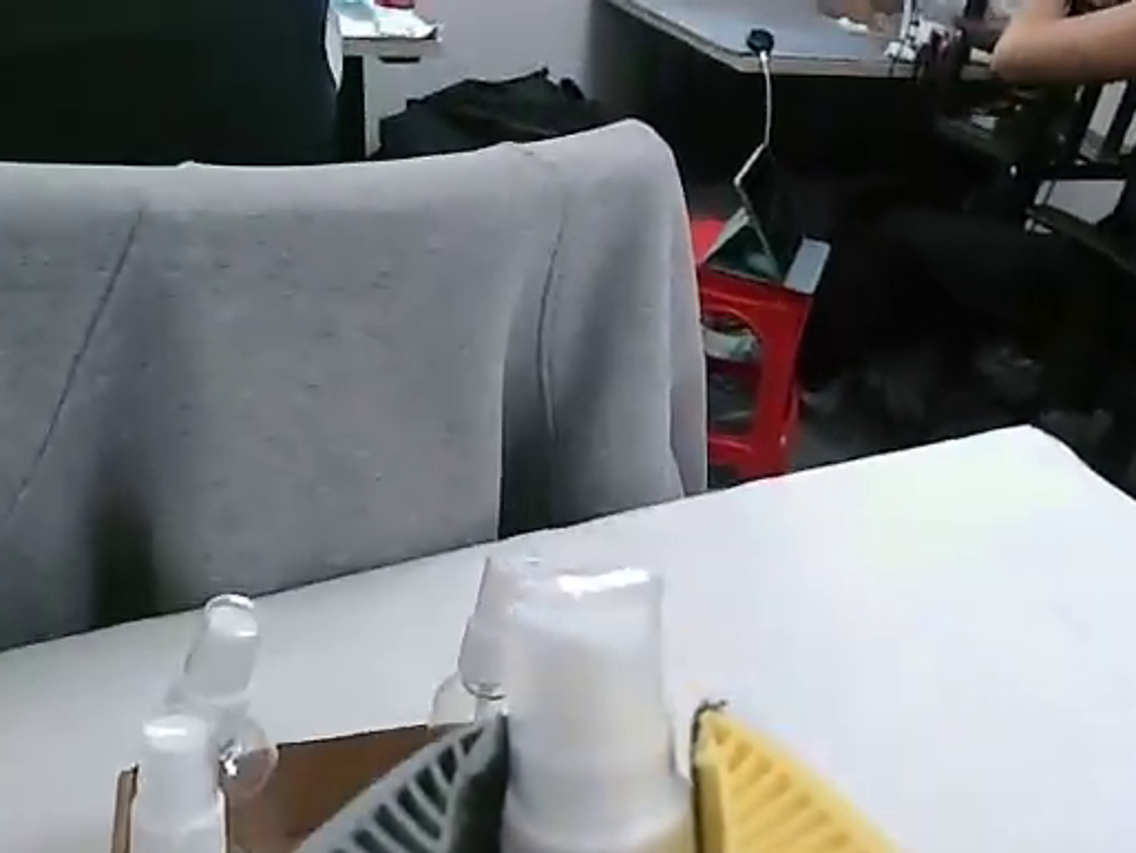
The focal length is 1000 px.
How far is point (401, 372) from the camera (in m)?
0.526
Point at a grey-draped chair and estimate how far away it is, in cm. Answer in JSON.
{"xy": [288, 332], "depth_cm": 48.4}
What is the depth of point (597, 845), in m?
0.116
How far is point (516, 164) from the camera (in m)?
0.506
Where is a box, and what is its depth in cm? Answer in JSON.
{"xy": [332, 774], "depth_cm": 38.9}
